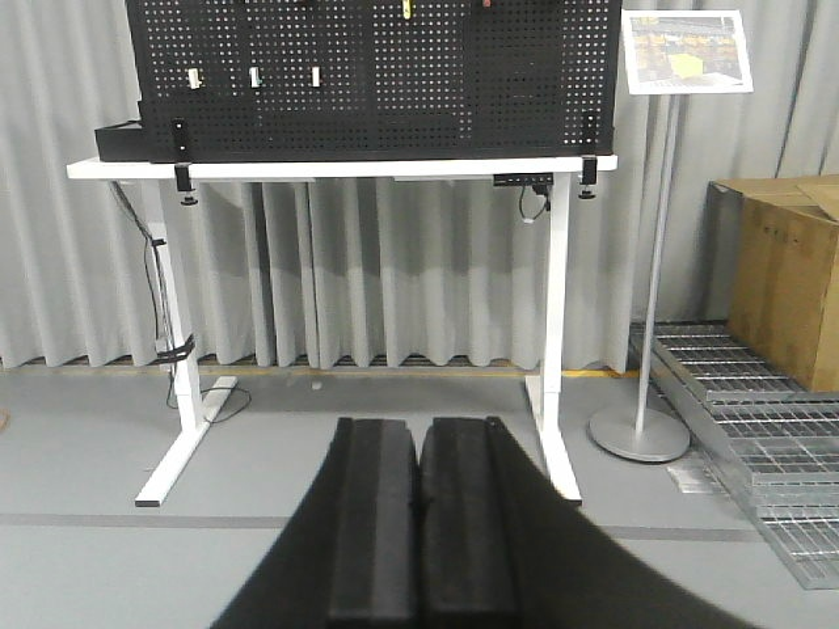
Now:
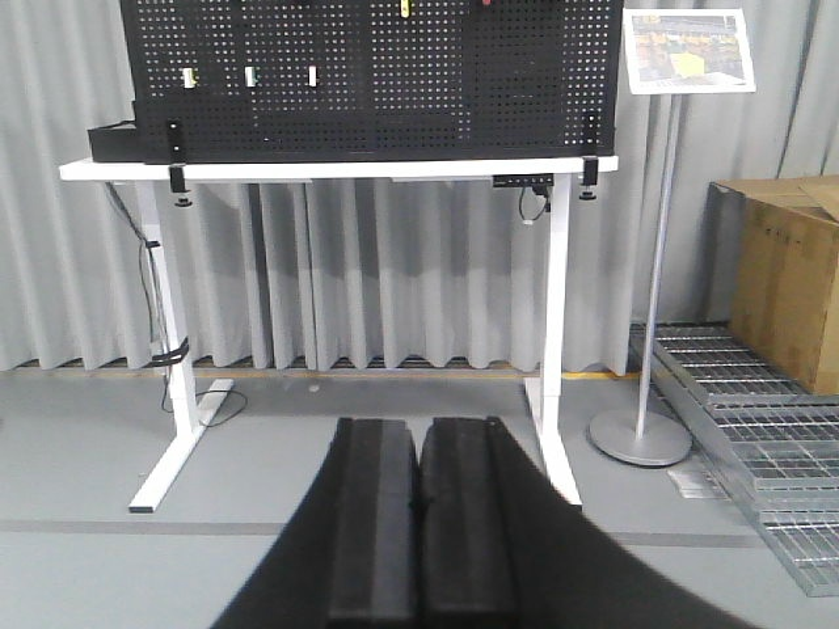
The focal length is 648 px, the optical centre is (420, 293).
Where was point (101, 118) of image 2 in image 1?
[107, 118]
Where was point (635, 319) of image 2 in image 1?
[634, 317]
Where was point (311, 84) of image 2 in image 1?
[314, 84]
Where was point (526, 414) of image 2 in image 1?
[526, 412]
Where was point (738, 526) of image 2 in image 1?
[736, 520]
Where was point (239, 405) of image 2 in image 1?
[243, 402]
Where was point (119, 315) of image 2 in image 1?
[124, 313]
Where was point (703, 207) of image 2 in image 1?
[702, 207]
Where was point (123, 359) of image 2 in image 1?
[129, 357]
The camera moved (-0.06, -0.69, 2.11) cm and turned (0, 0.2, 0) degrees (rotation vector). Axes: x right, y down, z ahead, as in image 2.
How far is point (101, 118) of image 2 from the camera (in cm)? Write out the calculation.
Same point in image 1: (107, 118)
Lens distortion: small
Corrected for the turn = (107, 118) rotated by (0, -0.2, 0) degrees = (104, 118)
Disparity in x = 104 - 101 = 3 px, too small to triangulate
Depth by eye ≈ 204.3 cm
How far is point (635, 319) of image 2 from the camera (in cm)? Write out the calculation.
Same point in image 1: (634, 317)
Lens distortion: small
Corrected for the turn = (634, 317) rotated by (0, -0.2, 0) degrees = (631, 317)
Disparity in x = 631 - 635 = -4 px, too small to triangulate
Depth by eye ≈ 224.4 cm
